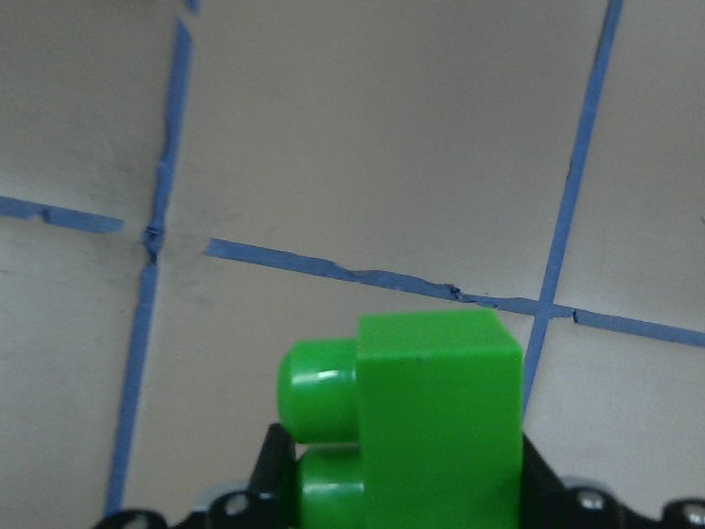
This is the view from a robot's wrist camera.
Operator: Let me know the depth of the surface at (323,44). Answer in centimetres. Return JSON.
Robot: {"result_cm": 28.0}
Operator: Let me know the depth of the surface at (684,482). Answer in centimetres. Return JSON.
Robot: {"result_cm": 36.1}
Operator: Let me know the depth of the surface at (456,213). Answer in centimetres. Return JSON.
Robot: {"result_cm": 30.6}
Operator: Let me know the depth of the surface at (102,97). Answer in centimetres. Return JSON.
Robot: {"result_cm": 26.8}
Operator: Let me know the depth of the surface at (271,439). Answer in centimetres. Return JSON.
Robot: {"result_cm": 13.2}
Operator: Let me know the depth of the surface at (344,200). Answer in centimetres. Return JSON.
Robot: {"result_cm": 29.5}
